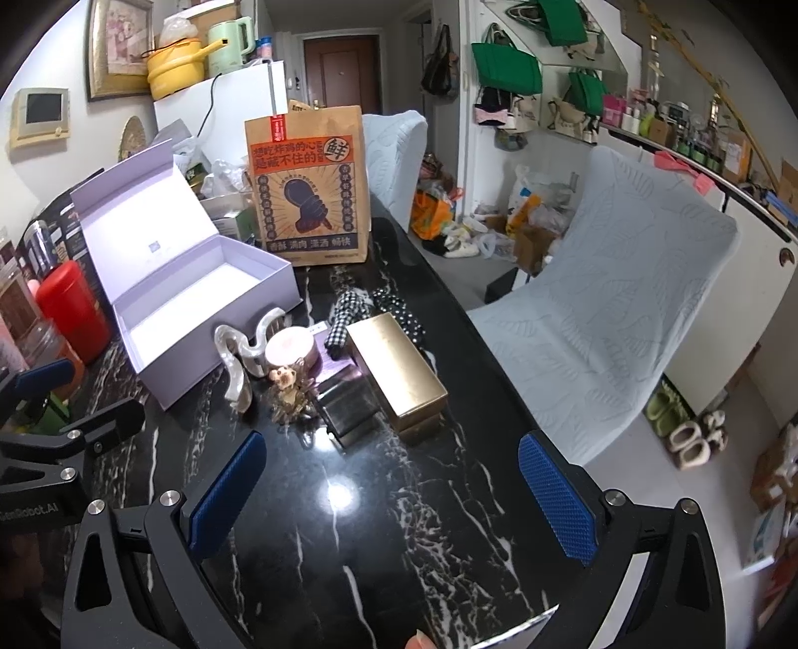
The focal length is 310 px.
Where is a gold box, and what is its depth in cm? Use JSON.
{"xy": [411, 395], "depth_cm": 23.3}
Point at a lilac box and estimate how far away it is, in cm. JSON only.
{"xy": [175, 280], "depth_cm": 40.5}
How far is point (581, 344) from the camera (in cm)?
63.5
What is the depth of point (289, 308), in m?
0.37
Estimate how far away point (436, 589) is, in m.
0.16
